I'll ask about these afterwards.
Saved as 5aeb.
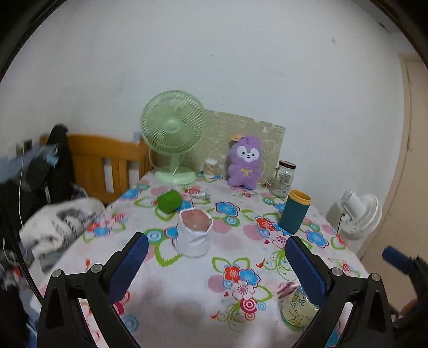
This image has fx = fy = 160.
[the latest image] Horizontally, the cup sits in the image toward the right.
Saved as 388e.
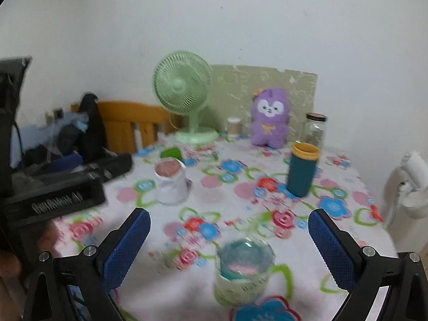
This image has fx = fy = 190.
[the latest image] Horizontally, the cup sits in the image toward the right.
